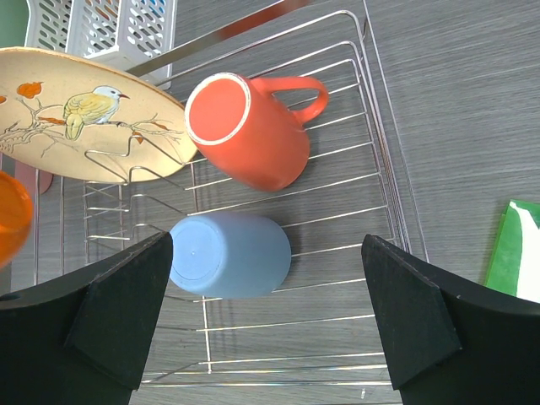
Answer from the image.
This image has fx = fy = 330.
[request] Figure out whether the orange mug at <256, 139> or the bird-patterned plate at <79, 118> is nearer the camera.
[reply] I'd say the orange mug.
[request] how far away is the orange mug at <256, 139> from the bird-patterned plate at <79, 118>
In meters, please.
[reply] Straight line: 0.19 m.
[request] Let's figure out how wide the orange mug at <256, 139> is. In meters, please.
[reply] 0.08 m or so.
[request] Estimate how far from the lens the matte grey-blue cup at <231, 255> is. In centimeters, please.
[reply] That's 22 cm.
